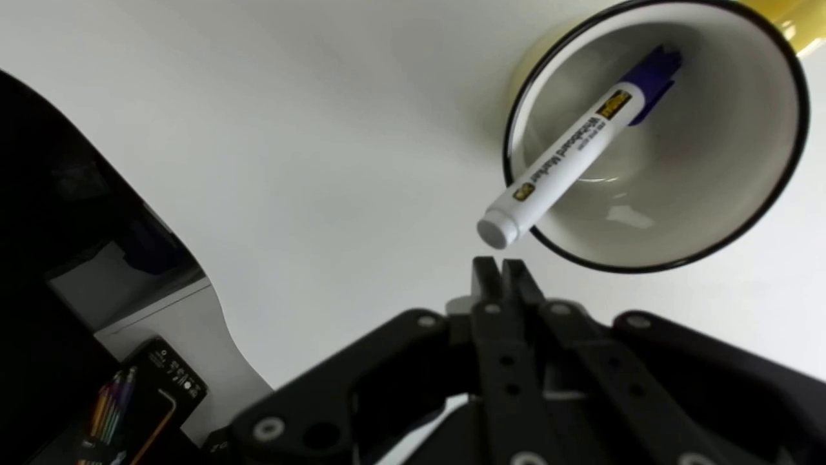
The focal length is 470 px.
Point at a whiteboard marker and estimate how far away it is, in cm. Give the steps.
Pixel: (567, 152)
Edge pixels: (565, 131), (594, 161)
Size in pixels = sqrt((594 - 565)^2 + (161 - 131)^2) = 42 px
True size ≈ 1.4 cm
Distance = focal length * true size / size in pixels = 470 * 1.4 / 42 = 15.7 cm
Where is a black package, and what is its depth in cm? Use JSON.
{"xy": [142, 387], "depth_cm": 53.8}
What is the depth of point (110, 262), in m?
0.624
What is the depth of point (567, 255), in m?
0.176
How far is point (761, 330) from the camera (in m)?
0.288
